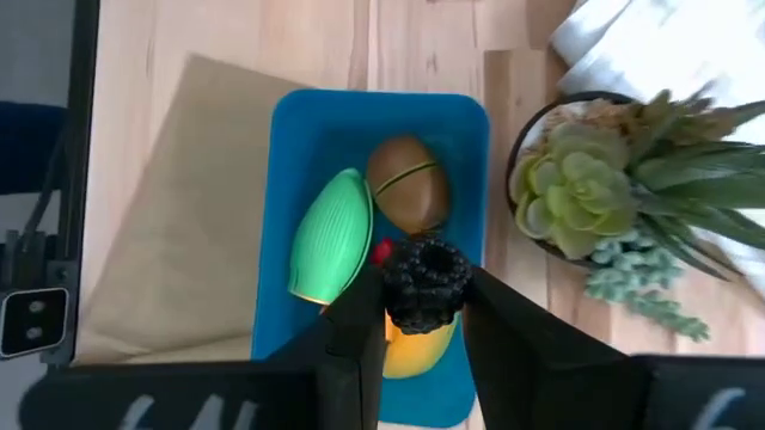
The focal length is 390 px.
Q: If I'm looking through this camera, how far away is the green pepper? I need it in cm.
A: It's 24.3 cm away.
Q: Depth estimate for the dark berry, please. I need it in cm.
A: 9.4 cm or so.
Q: Give me the width of the brown kiwi, please. I need it in cm.
A: Best guess: 4.6 cm.
Q: Find the distance between the teal tupperware near (304, 137) and the yellow banana near (412, 351). I need it in cm.
A: I'd say 15.4 cm.
